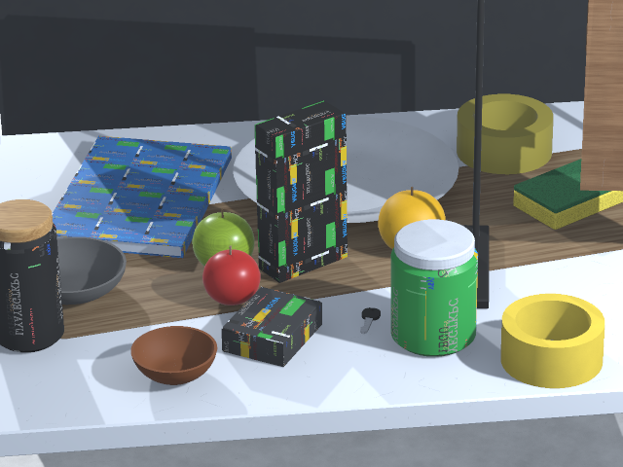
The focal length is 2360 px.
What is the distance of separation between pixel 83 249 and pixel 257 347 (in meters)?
0.27

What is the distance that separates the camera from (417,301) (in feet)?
7.76

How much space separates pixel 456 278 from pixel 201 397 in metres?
0.28

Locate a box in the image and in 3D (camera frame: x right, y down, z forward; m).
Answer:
(272, 326), at (-0.040, 0.095, 2.401)

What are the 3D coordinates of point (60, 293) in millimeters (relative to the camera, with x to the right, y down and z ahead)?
(-257, 61, 2417)

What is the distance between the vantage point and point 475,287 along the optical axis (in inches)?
93.98

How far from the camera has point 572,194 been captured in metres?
2.63

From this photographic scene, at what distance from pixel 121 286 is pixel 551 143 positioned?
560mm

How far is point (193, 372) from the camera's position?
233.6 cm

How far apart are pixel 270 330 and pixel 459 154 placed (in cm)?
46.9

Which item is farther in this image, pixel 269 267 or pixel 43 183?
pixel 43 183

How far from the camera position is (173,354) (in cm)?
240.1

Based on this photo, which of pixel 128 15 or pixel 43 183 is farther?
pixel 128 15

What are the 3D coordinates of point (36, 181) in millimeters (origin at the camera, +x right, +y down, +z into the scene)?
(-319, -60, 2738)

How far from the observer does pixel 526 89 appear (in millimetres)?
3170

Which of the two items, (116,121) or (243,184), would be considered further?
(116,121)

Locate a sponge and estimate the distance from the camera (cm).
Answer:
[562,197], 262.9 cm

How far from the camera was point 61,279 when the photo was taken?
2.54 m

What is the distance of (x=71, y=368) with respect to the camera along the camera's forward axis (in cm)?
239.3
